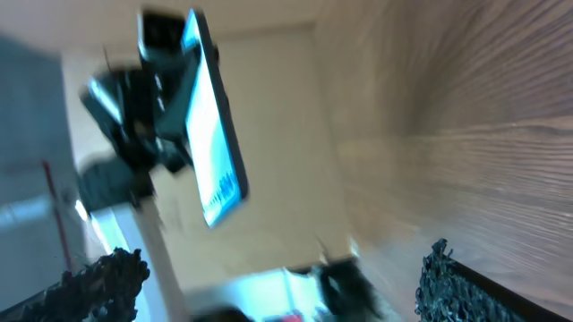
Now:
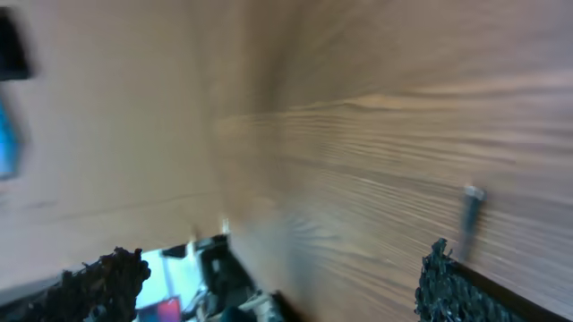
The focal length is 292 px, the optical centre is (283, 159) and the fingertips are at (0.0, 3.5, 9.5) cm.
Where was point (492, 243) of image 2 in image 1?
out of view
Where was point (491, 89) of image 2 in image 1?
out of view
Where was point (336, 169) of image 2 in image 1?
[514, 198]
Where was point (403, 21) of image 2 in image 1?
out of view
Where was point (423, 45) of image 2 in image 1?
out of view
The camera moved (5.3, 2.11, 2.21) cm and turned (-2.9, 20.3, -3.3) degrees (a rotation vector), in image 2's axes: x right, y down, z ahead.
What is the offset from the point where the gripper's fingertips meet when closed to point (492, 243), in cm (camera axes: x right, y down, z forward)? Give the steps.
In image 1: out of view, so can't triangulate
Depth ≈ 18.8 cm
Right of the camera ≈ 13.6 cm
Down from the camera ≈ 5.5 cm
From the fingertips = (right, down, depth) - fingertips = (13.6, 5.5, 18.8) - (0.0, 3.5, 9.5) = (13.6, 2.0, 9.3) cm
Would the fingertips close on that exact spot? no
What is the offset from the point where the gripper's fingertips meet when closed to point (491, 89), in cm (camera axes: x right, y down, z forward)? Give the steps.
In image 1: out of view, so can't triangulate
Depth ≈ 17.3 cm
Right of the camera ≈ 12.5 cm
Down from the camera ≈ -4.2 cm
From the fingertips = (right, down, depth) - fingertips = (12.5, -4.2, 17.3) - (0.0, 3.5, 9.5) = (12.5, -7.7, 7.8) cm
Would the fingertips close on that exact spot? no
